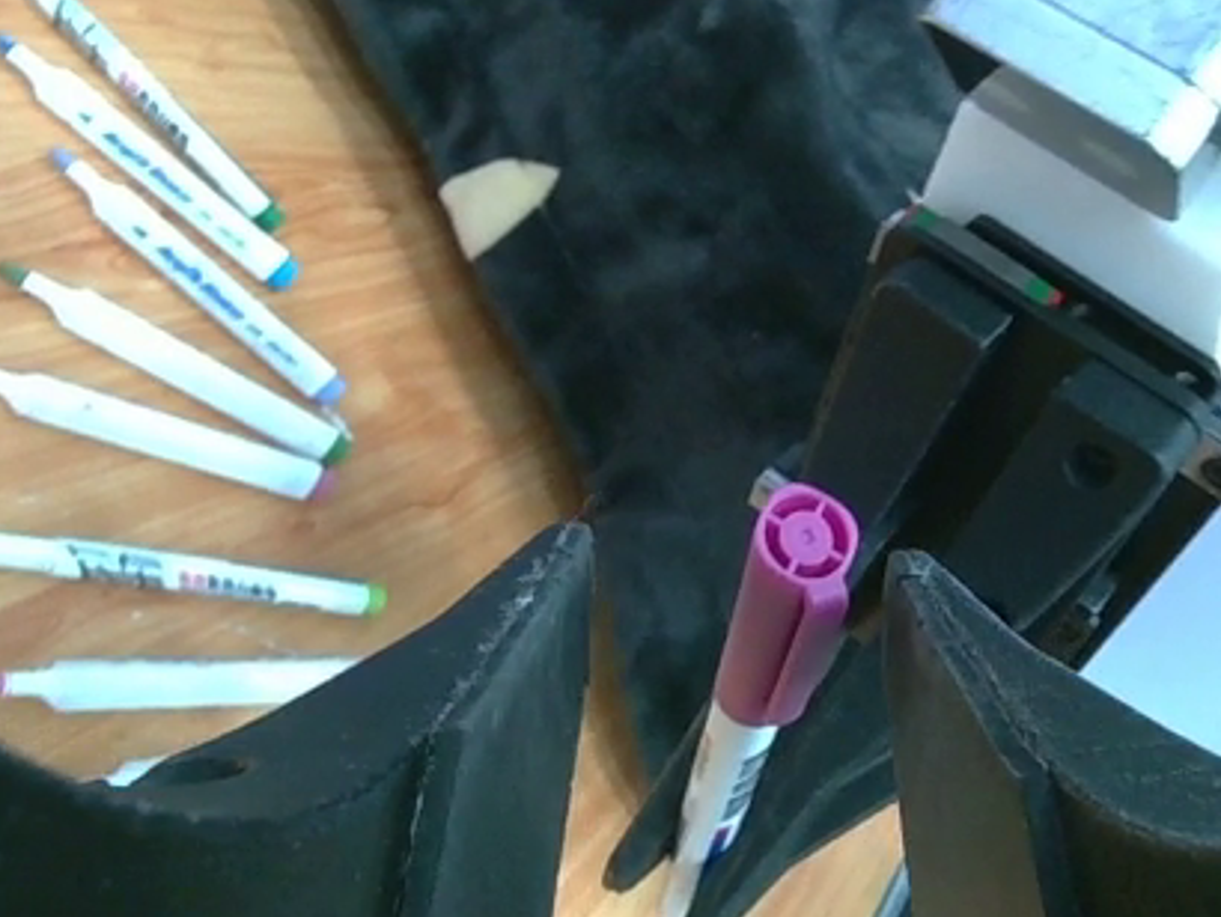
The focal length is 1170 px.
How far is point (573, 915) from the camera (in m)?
0.381
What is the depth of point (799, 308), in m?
0.411
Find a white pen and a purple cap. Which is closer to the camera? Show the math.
White pen: pixel (61, 90), depth ≈ 35.8 cm
Purple cap: pixel (790, 605), depth ≈ 13.3 cm
Comparison: 13.3 < 35.8
Answer: purple cap
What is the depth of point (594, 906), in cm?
39.0
